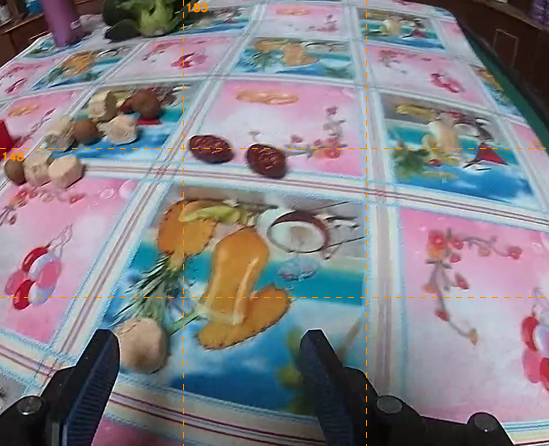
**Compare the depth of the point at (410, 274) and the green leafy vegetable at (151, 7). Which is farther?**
The green leafy vegetable at (151, 7) is deeper.

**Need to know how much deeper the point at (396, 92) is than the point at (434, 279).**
My estimate is 13.7 cm.

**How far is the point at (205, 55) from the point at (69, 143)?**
I get 20.3 cm.

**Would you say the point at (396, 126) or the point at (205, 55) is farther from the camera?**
The point at (205, 55) is the farther one.

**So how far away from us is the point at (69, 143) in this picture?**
Estimated at 25.1 cm.

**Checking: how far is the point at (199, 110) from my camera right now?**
It's 28.6 cm away.

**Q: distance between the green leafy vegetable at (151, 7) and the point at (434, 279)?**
approx 48.7 cm

